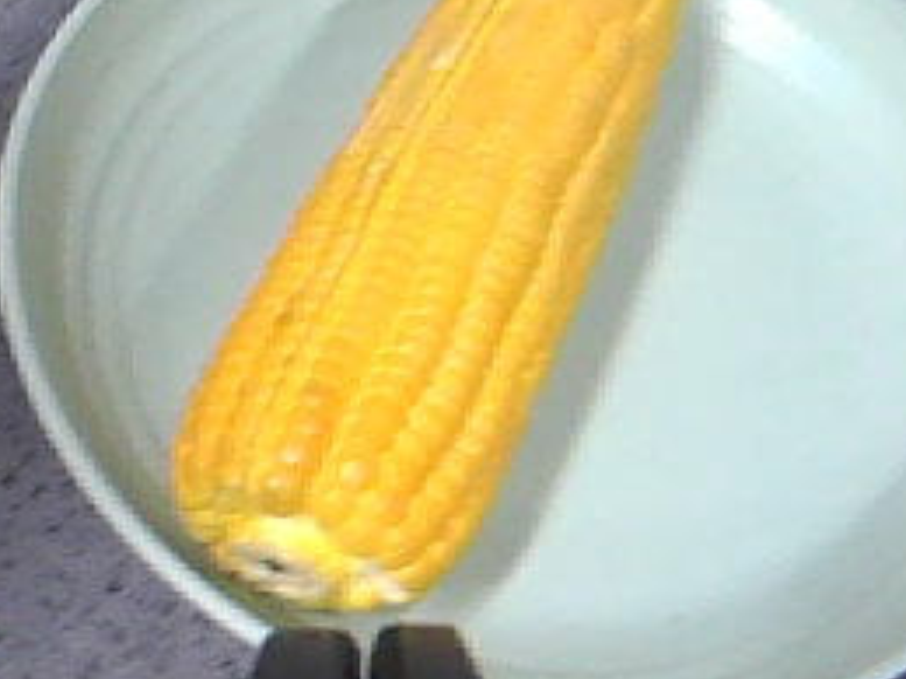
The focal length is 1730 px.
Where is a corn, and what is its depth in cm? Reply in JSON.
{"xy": [358, 411], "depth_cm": 26.5}
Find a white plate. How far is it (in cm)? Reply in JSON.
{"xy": [802, 446], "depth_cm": 31.5}
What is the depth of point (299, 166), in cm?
33.7
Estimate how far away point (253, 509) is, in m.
0.26
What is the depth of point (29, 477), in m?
0.30
